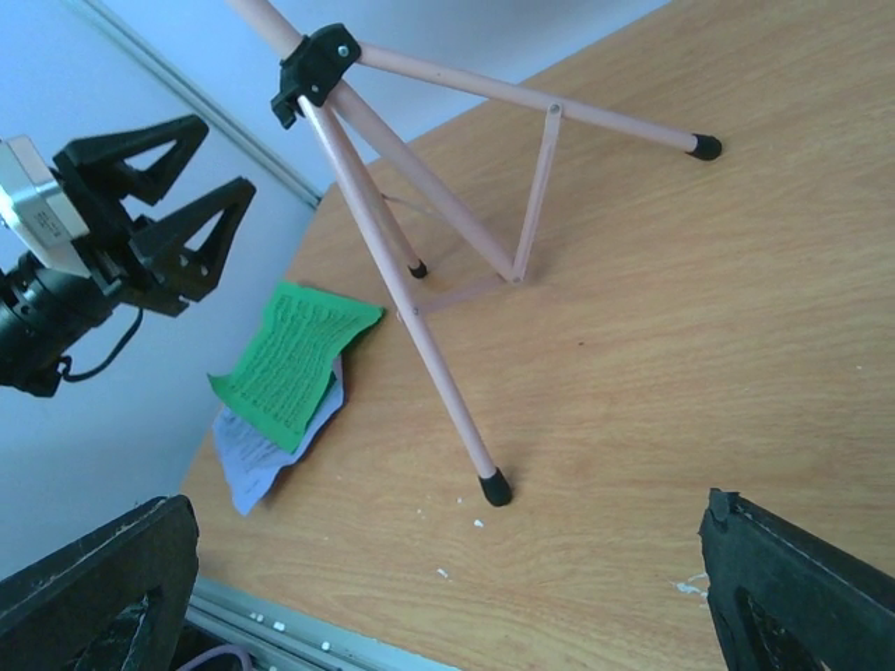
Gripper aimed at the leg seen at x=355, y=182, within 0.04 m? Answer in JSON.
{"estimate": false}
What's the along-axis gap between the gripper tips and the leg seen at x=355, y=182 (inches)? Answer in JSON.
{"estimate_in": 11.3}
